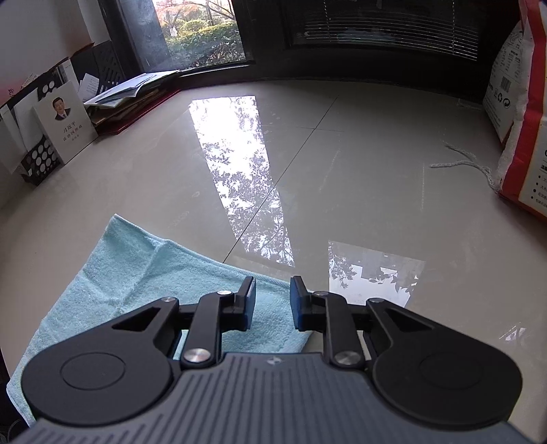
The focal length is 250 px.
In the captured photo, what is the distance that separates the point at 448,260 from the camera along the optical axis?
0.19 metres

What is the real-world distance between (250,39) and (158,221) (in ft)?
1.87

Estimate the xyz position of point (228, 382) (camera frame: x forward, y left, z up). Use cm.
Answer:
(4.6, 0.9, -3.4)

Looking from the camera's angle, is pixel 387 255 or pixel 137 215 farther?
pixel 137 215

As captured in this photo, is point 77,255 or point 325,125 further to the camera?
point 325,125

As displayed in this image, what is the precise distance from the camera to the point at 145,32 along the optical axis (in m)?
0.68

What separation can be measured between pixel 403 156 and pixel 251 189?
0.21 m

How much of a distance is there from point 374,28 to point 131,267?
658 mm

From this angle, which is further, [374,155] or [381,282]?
[374,155]

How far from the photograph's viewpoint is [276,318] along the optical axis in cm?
18.8

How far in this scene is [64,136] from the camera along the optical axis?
55.9 centimetres

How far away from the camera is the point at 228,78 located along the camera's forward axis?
686 millimetres

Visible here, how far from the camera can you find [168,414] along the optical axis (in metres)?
0.04

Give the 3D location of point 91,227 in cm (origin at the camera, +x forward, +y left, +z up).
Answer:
(33.0, 28.5, -0.9)

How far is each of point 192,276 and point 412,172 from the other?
0.28 m

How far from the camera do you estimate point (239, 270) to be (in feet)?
0.73

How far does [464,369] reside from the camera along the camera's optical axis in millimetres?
41
